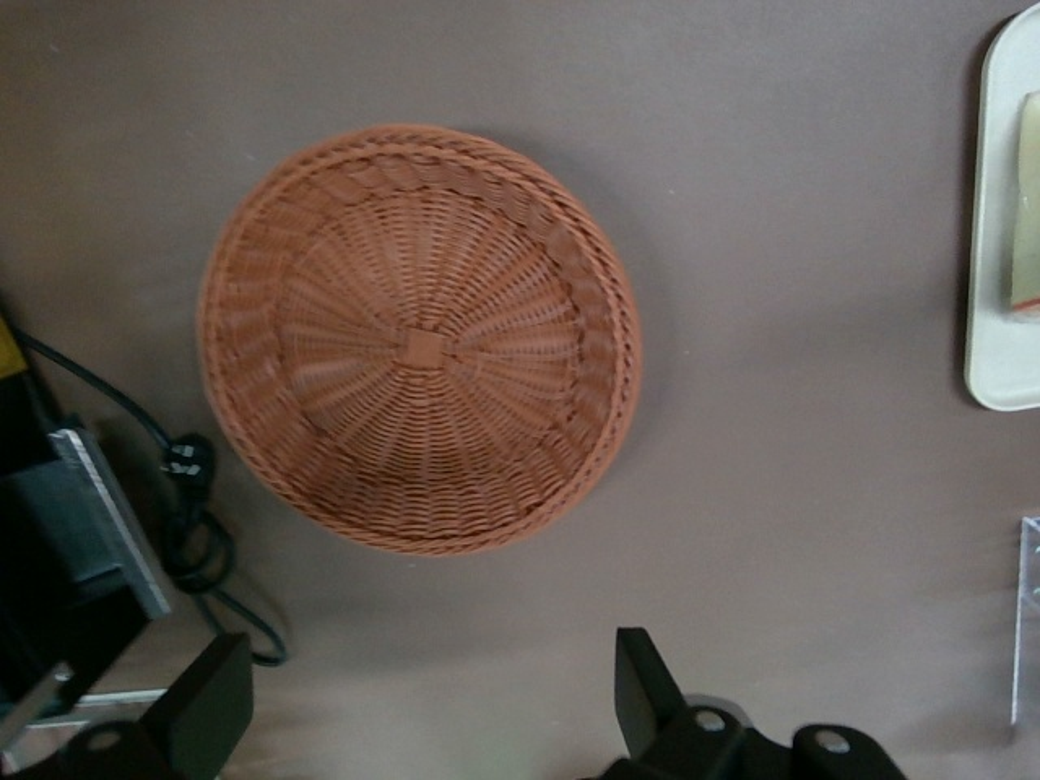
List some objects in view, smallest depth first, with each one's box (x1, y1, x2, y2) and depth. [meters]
1. brown wicker basket: [200, 125, 640, 556], 0.448 m
2. white rectangular tray: [965, 5, 1040, 411], 0.451 m

